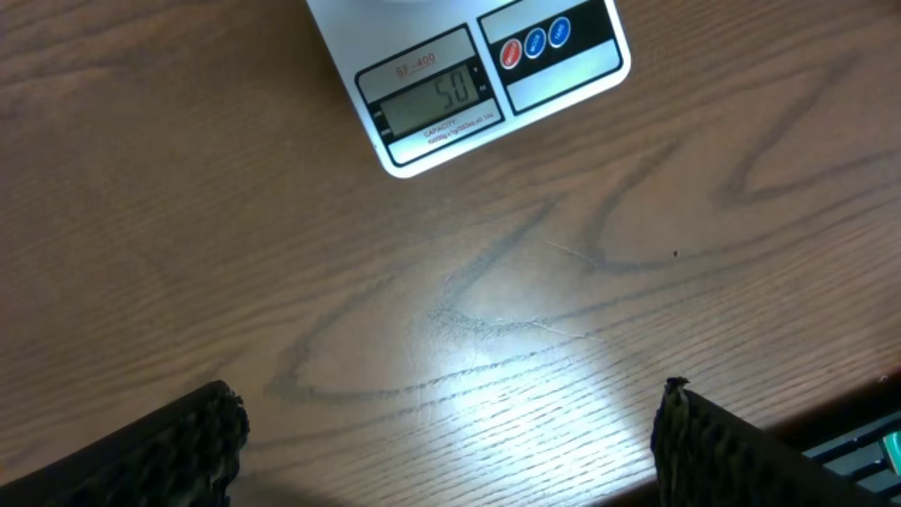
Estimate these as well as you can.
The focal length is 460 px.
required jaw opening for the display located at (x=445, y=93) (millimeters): 20
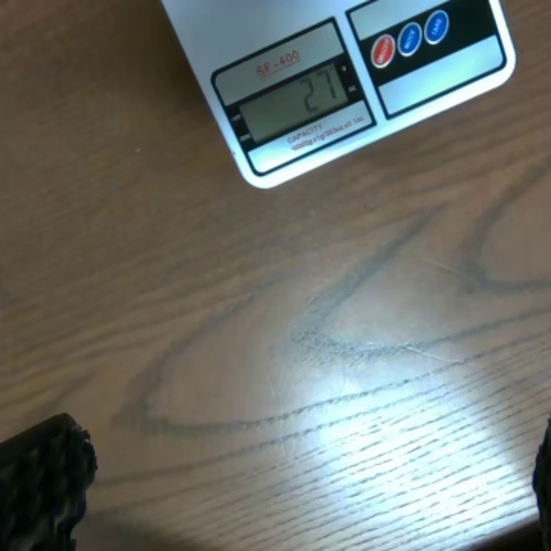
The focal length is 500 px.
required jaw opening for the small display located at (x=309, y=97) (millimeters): 19
